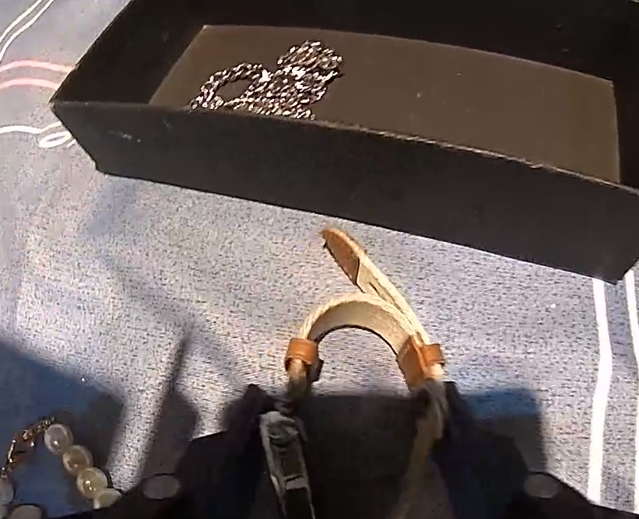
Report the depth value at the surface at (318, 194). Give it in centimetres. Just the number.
14.0
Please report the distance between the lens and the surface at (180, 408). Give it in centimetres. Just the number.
12.7
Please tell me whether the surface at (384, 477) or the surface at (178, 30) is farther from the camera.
surface at (178, 30)
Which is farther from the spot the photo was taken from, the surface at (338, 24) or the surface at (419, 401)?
surface at (338, 24)
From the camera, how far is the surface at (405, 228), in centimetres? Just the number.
14.1
